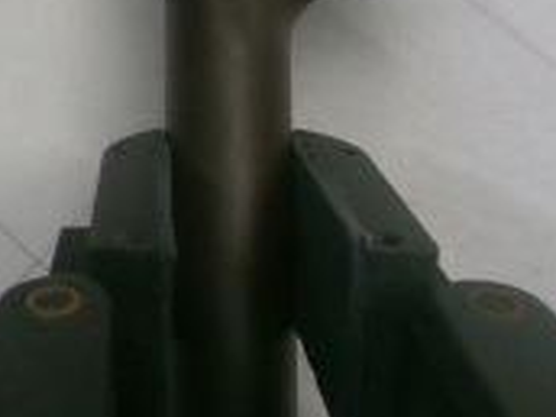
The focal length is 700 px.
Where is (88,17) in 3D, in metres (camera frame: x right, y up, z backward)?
(-0.037, 0.037, -0.130)

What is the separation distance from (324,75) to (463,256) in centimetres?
4.1

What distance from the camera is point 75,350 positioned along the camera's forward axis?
61 millimetres

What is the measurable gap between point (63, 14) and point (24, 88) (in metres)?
0.017

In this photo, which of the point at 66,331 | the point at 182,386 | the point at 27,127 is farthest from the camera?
the point at 27,127

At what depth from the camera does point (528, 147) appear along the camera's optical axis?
13.8 cm

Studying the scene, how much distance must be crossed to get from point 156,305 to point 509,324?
0.110 feet

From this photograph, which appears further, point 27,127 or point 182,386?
point 27,127

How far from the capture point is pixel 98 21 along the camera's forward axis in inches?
5.13

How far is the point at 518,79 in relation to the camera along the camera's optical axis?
0.459 ft

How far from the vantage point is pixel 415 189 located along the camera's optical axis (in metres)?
0.134

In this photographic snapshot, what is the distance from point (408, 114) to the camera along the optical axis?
0.446ft

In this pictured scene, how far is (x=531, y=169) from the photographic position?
13.8cm

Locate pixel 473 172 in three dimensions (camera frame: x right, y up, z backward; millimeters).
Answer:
(35, 7, -136)

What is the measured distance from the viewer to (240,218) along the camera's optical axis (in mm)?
85

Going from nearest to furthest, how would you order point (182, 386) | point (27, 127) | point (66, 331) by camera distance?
1. point (66, 331)
2. point (182, 386)
3. point (27, 127)

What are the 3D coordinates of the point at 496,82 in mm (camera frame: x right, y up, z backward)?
(40, 24, -139)

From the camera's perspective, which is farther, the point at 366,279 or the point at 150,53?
the point at 150,53

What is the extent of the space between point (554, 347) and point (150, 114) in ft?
0.273

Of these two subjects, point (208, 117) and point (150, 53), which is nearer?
point (208, 117)

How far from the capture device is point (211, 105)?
86 mm
